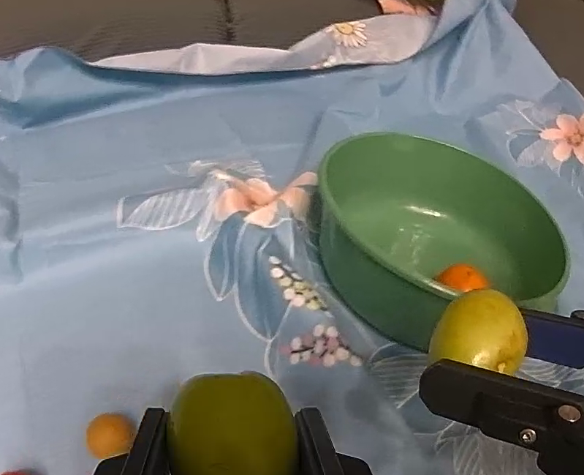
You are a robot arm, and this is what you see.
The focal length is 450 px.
- What's the depth to the spot at (92, 381)?
- 0.250 metres
- How far back from the lens is the spot at (583, 53)?
- 0.675 metres
- Can you tell how far the spot at (168, 390) is from the camera?
- 0.255 metres
- Is the spot at (58, 209) more in the foreground than the spot at (66, 459)?
- no
- Let me check the distance from the spot at (58, 209) to the spot at (92, 381).
- 0.165 metres
